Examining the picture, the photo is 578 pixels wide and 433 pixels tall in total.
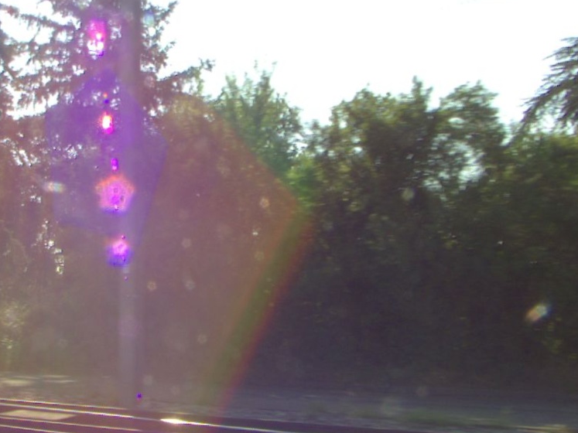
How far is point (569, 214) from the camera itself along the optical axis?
15903 millimetres

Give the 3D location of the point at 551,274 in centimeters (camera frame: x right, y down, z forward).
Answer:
(490, 113, 1602)

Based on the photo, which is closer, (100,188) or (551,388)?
(551,388)

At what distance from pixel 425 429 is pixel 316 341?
28.3ft

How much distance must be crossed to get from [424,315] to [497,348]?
1507mm

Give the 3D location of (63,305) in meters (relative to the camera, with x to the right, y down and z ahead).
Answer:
(-6.65, 2.49, 21.83)

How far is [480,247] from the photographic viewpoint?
52.2ft

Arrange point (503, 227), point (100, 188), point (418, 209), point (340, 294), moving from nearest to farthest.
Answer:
point (503, 227), point (418, 209), point (340, 294), point (100, 188)

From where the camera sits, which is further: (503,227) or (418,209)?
(418,209)

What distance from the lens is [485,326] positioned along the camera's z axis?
16.5m

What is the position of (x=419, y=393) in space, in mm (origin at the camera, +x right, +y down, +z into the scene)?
(2579, 3454, 15939)

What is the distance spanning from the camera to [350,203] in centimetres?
1792

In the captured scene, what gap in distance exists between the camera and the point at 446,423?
1033cm

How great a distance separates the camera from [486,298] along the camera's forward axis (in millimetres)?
16096

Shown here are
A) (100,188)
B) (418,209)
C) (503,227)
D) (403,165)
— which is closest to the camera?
(503,227)

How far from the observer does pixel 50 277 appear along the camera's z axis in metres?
36.3

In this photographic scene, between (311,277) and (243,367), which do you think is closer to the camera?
(311,277)

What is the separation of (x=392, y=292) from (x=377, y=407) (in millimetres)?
4334

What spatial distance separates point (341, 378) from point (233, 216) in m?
4.28

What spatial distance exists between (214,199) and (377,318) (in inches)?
172

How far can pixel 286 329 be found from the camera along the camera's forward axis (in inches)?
749

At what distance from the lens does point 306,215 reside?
17471mm

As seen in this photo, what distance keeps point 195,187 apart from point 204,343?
4.43 meters
